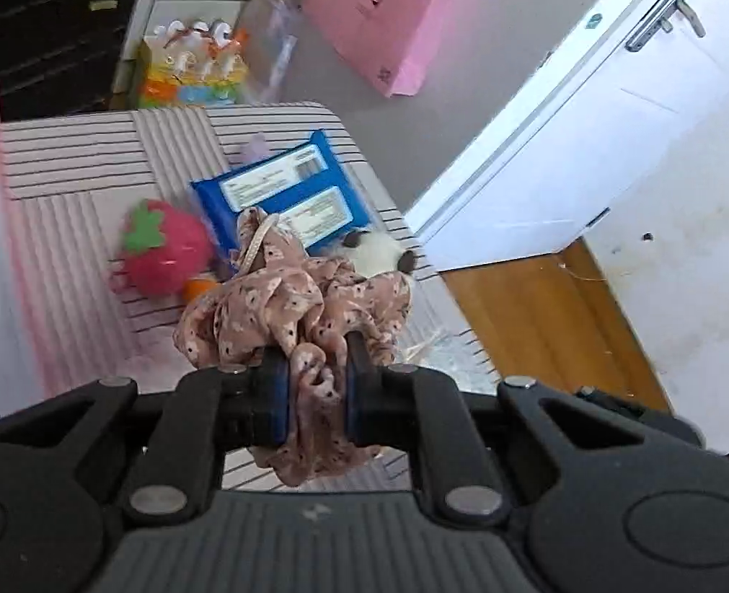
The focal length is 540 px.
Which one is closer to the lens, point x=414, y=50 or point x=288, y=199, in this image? point x=288, y=199
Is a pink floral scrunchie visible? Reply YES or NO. YES.
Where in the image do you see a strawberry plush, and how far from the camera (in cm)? x=166, y=255, 32.0 cm
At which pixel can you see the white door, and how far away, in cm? x=634, y=78, 93.2 cm
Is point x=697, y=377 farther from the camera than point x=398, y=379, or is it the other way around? point x=697, y=377
